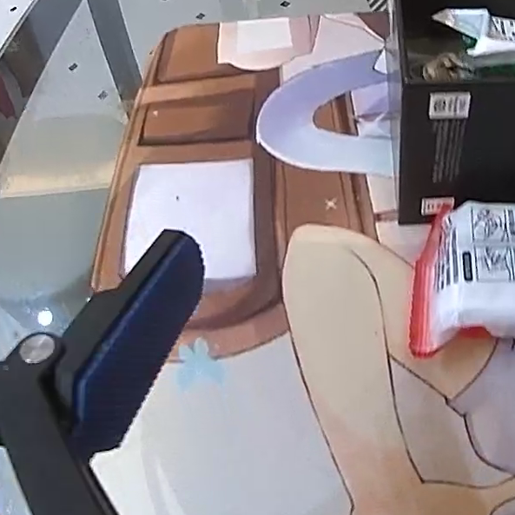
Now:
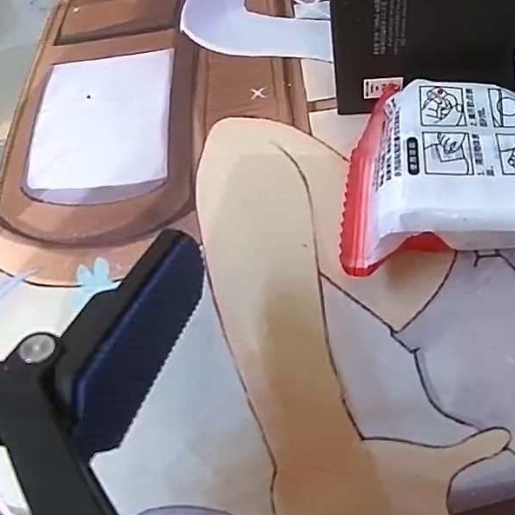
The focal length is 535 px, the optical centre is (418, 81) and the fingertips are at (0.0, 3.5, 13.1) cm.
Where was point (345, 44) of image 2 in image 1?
[409, 174]
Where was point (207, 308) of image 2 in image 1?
[295, 378]
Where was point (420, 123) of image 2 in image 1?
[472, 239]
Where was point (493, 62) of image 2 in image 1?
out of view
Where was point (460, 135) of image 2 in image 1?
[504, 249]
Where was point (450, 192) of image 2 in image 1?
[496, 295]
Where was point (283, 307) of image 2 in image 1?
[359, 380]
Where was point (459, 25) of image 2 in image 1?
[503, 156]
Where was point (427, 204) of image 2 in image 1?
[478, 304]
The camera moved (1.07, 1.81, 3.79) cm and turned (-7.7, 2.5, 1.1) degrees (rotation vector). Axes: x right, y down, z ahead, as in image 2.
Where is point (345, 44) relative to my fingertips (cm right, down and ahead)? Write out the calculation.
Same point in image 1: (409, 174)
Lens distortion: small
Without the rotation = (409, 174) rotated by (7.7, -2.5, -1.1) degrees = (387, 102)
Shift in y = 102 - 44 = 58 px
Pixels from centre = 102 - 81 = 21 px
Depth = (focal length × move down - pixels from centre × move ahead) / shift = (535 × 1.81 - 21 × 3.79) / 58 = (968.35 - 79.59) / 58 = 888.76 / 58 = 15.3 cm
Right of the camera = (x - centre x) × depth / focal length = (345 - 418) × 15.3 / 535 = -2.1 cm
Down from the camera = (y - centre y) × depth / focal length = (44 - 81) × 15.3 / 535 = -1.1 cm
From the fingertips = (right, down, depth) - fingertips = (-2.1, -1.1, 15.3) - (0.0, 3.5, 13.1) = (-2.1, -4.6, 2.2) cm
If I closed now, would that point be between the fingertips? no
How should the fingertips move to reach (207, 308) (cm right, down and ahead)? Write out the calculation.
Same point in image 1: (295, 378)
Lens distortion: too large to triangulate
Depth ≈ 12.7 cm
Right of the camera ≈ -5.7 cm
Down from the camera ≈ 6.1 cm
From the fingertips = (right, down, depth) - fingertips = (-5.7, 6.1, 12.7) - (0.0, 3.5, 13.1) = (-5.7, 2.6, -0.4) cm
If I closed now, would that point be between the fingertips? no
